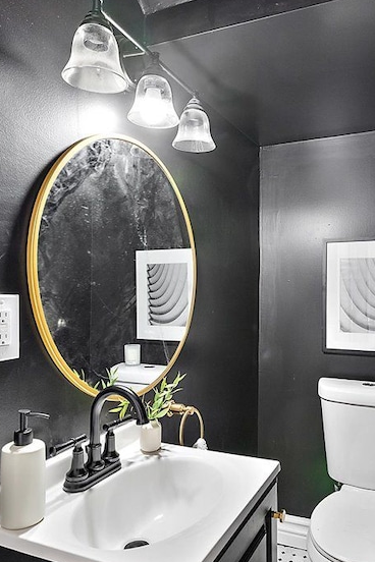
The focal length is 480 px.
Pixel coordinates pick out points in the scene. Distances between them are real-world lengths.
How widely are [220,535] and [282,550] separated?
1.73 metres

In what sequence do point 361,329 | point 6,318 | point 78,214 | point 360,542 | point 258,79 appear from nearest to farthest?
point 6,318, point 78,214, point 360,542, point 258,79, point 361,329

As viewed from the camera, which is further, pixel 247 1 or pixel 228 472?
pixel 247 1

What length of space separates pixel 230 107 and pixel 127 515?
1.59 metres

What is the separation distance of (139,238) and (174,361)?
45cm

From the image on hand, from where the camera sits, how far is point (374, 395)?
1926 millimetres

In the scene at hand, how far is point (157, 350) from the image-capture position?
5.08ft

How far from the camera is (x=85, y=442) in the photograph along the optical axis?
4.11 feet

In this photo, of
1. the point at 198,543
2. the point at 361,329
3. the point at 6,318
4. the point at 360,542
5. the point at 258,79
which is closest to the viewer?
the point at 198,543

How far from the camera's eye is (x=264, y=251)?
2465mm

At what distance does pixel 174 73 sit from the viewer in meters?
1.76

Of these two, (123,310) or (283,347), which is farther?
(283,347)

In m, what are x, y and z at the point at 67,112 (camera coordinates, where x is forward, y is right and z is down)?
(1.25, -0.30, -0.42)

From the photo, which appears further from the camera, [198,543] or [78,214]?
[78,214]

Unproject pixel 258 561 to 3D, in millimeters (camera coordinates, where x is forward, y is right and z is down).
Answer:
(1086, 167, 660)

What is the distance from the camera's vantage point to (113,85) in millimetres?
1201

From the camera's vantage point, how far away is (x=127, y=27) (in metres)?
1.51

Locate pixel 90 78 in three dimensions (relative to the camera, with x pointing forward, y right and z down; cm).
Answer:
(117, -23, -48)

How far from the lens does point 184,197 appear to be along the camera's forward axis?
1786 millimetres

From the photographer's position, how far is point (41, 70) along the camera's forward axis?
1.18 metres

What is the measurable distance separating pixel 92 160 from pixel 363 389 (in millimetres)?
1451

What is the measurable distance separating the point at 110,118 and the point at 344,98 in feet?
3.30

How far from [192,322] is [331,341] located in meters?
0.83
